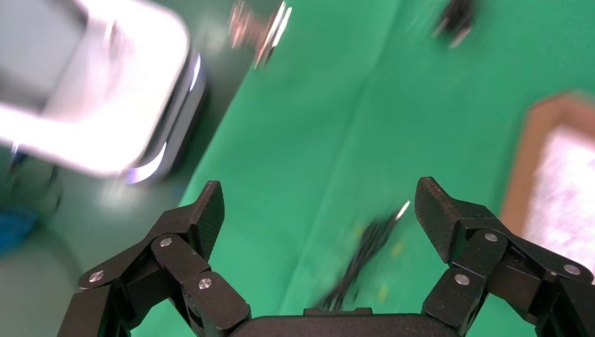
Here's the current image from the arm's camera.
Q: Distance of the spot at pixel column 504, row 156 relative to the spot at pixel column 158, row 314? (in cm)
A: Approx. 49.4 centimeters
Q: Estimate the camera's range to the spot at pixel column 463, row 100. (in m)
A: Approx. 0.428 meters
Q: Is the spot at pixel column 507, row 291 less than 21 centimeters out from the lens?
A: Yes
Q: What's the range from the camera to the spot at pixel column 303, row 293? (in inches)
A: Approx. 14.7 inches
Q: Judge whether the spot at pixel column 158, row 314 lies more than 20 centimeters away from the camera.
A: Yes
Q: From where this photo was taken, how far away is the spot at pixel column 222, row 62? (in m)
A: Approx. 0.413 meters
